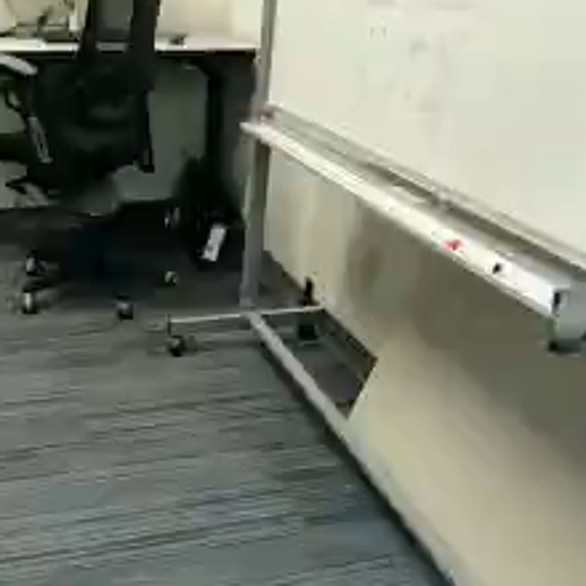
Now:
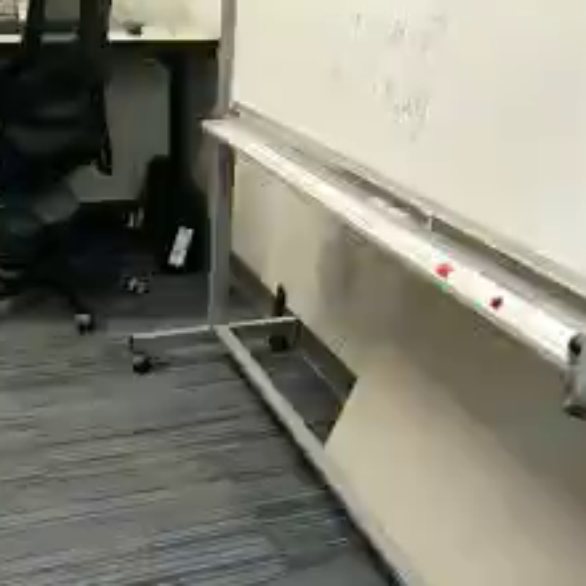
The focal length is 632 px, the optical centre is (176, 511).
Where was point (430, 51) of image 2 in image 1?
[445, 58]
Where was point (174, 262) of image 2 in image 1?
[208, 257]
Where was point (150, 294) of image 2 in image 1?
[185, 285]
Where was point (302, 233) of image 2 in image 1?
[329, 225]
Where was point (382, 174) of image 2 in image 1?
[401, 165]
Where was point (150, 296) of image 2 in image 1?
[185, 288]
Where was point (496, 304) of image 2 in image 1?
[496, 270]
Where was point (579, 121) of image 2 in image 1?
[565, 114]
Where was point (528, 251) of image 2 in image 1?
[523, 225]
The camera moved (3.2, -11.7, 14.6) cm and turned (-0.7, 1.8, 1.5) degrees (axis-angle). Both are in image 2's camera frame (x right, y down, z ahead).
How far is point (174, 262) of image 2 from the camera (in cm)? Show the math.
In image 1: (208, 257)
Lens distortion: small
Without the rotation = (208, 257) rotated by (0.7, -1.8, -1.5) degrees = (181, 248)
Shift in y = 248 - 262 = -14 px
Pixels from centre = 248 - 511 = -263 px
Depth = (focal length × move down - pixels from centre × move ahead) / shift = (632 × (-11.7) - (-263) × 14.6) / (-14) = (-7394.4 - (-3839.8)) / (-14) = -3554.6 / (-14) = 253.9 cm
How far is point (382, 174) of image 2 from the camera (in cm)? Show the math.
In image 1: (401, 165)
Lens distortion: small
Without the rotation = (401, 165) rotated by (0.7, -1.8, -1.5) degrees = (371, 153)
Shift in y = 153 - 174 = -21 px
Pixels from centre = 153 - 511 = -358 px
Depth = (focal length × move down - pixels from centre × move ahead) / shift = (632 × (-11.7) - (-358) × 14.6) / (-21) = (-7394.4 - (-5226.8)) / (-21) = -2167.6 / (-21) = 103.2 cm
